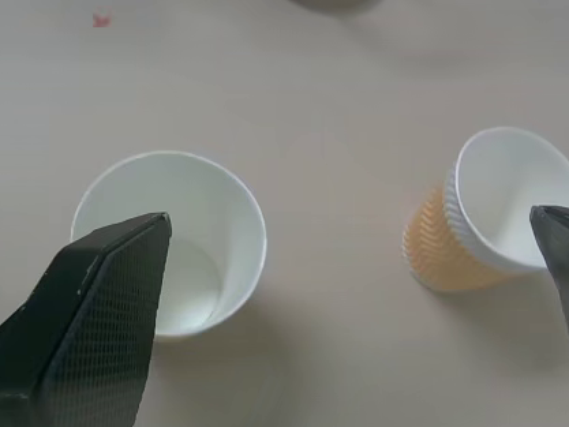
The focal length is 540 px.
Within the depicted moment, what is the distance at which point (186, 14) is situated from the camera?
345 millimetres

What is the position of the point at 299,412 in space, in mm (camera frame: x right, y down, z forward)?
(8, 98, 270)

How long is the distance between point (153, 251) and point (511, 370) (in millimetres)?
275

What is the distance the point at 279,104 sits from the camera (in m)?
0.34

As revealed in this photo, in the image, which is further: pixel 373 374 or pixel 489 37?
pixel 489 37

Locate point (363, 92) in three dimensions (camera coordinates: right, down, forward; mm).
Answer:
(53, -82, 356)

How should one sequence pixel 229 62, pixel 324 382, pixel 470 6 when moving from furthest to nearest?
pixel 470 6 → pixel 229 62 → pixel 324 382

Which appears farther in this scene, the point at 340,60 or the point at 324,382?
the point at 340,60

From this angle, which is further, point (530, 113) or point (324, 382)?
point (530, 113)

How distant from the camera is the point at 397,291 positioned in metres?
0.31

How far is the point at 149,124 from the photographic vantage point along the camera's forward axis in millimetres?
311

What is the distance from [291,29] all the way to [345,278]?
0.17 meters

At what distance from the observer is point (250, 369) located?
272 millimetres

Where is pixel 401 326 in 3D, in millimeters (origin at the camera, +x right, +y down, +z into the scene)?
(66, 63, 303)

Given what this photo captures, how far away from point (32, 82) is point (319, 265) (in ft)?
0.63

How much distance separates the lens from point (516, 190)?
270 millimetres

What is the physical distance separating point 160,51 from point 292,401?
0.715 ft

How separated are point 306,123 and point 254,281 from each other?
147 millimetres

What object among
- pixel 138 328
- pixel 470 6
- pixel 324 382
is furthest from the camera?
pixel 470 6

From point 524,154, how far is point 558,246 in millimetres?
198

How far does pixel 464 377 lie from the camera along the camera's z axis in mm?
300

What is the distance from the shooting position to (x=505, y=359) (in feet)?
1.01

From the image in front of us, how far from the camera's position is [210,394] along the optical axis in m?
0.26
